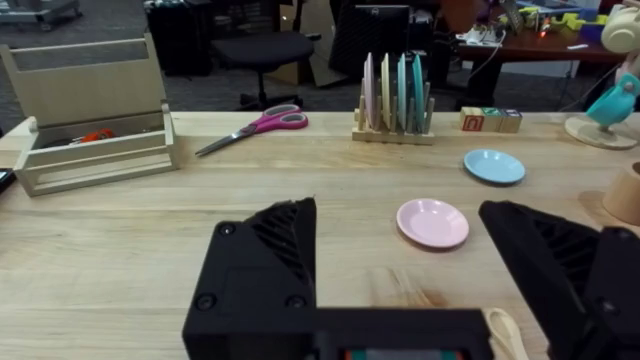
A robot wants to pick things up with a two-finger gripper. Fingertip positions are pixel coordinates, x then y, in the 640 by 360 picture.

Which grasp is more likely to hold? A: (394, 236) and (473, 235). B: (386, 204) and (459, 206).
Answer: A

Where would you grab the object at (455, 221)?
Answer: [[391, 216], [471, 238]]

